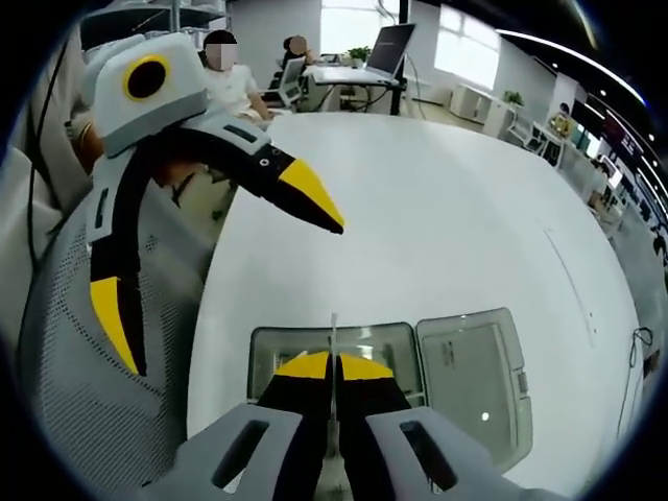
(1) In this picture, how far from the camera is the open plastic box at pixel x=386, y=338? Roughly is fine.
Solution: Approximately 162 millimeters.
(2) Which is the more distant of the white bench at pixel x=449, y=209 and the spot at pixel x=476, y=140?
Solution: The spot at pixel x=476, y=140, I'd say.
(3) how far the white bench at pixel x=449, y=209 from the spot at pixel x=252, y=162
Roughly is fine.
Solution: Roughly 292 millimeters.
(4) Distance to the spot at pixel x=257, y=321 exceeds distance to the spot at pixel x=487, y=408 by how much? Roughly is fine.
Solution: About 78 millimeters.
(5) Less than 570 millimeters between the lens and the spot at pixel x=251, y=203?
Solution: Yes.
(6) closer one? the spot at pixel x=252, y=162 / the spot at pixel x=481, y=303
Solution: Closer: the spot at pixel x=252, y=162
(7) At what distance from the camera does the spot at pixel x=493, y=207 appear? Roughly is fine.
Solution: Approximately 314 millimeters.
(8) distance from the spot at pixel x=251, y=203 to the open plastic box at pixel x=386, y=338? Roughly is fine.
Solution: Best guess: 256 millimeters.
